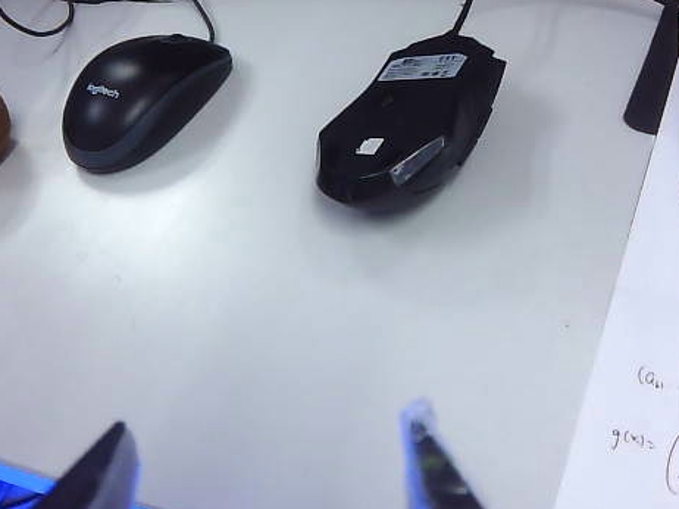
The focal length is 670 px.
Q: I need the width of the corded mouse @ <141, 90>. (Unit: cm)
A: Roughly 5.8 cm
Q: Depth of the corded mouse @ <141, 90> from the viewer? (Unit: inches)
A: Roughly 13.4 in
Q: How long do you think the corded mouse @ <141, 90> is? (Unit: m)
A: Roughly 0.095 m
